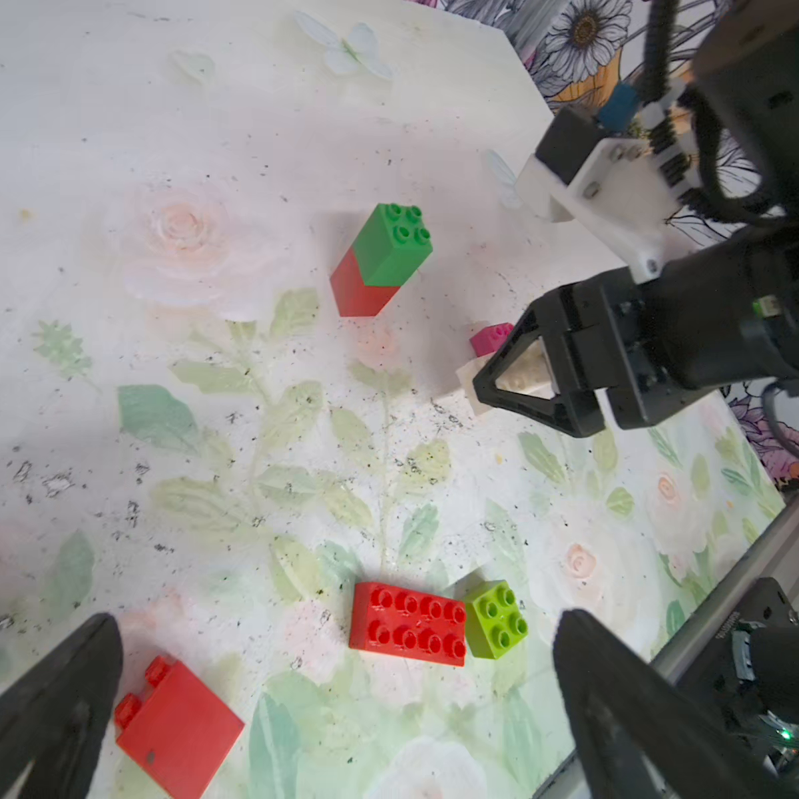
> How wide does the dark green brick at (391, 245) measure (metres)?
0.053 m
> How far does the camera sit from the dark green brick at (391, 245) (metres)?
0.274 m
